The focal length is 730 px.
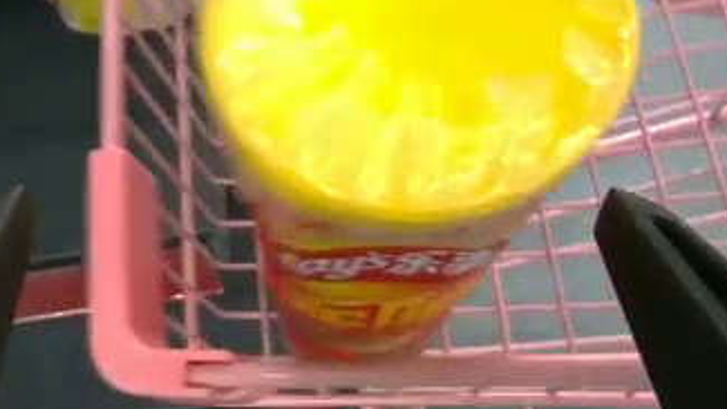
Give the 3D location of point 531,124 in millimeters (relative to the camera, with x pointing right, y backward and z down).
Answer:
(24, -112, -11)

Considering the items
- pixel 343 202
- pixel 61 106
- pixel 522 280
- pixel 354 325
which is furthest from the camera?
pixel 522 280

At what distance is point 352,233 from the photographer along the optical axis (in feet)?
0.396

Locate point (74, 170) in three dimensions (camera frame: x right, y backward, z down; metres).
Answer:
(-0.191, -0.470, -0.022)

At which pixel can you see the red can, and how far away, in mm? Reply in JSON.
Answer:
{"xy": [417, 81], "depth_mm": 110}

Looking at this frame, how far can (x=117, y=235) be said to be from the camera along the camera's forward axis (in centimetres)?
20.6

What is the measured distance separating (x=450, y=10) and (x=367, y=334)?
10.3 centimetres

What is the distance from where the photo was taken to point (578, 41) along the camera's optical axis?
0.380ft

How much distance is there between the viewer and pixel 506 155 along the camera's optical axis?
0.362 ft

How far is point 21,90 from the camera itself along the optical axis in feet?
1.636

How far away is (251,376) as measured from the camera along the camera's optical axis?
19.4 cm

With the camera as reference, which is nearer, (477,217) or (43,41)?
(477,217)

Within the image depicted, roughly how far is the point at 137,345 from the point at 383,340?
2.63 inches

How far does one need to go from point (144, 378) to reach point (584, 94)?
0.134m

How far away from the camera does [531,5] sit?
11.6 centimetres

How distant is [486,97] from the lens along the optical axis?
0.111 m

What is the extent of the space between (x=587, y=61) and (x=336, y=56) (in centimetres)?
3.7

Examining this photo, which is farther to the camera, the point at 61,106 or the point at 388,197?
the point at 61,106
